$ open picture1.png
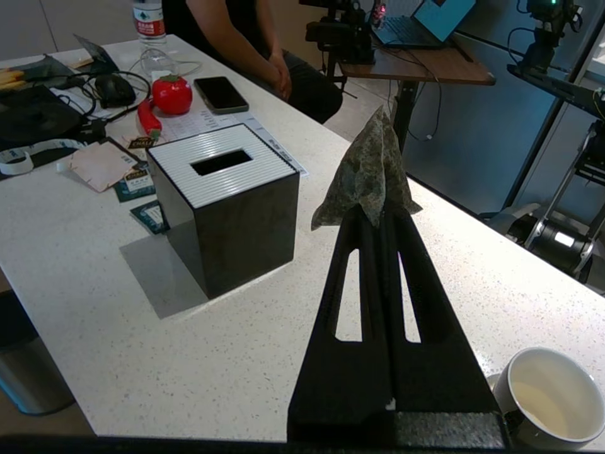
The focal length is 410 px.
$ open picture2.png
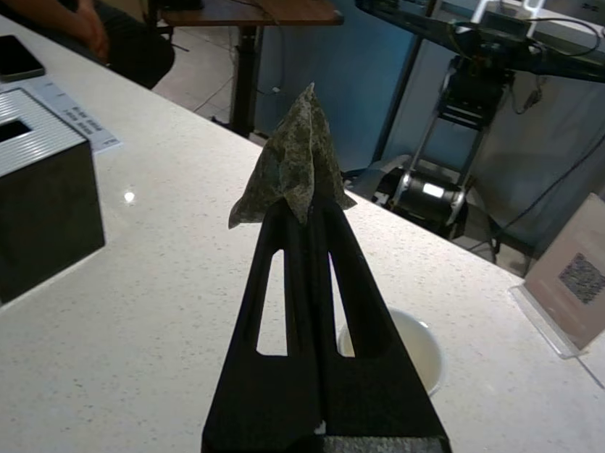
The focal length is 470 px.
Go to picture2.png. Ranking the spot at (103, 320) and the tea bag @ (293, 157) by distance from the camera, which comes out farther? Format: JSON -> {"value": "spot at (103, 320)"}
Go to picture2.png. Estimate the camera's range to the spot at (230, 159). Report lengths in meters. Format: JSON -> {"value_m": 0.718}
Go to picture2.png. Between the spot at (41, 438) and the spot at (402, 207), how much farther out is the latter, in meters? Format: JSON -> {"value_m": 1.014}
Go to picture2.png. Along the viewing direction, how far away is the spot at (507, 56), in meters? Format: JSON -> {"value_m": 1.113}
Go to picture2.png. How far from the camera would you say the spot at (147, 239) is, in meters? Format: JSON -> {"value_m": 0.578}
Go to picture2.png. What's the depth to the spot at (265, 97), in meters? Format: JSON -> {"value_m": 1.888}
